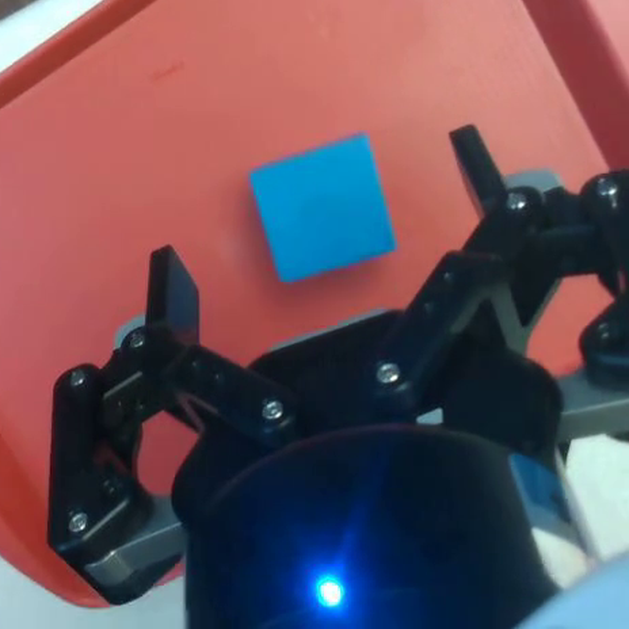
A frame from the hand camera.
Question: How wide is the blue cube, for grasping purposes? (Unit: cm)
Answer: about 5.1 centimeters

Question: What distance is the blue cube from the camera at? (Unit: cm)
Answer: about 34.7 centimeters

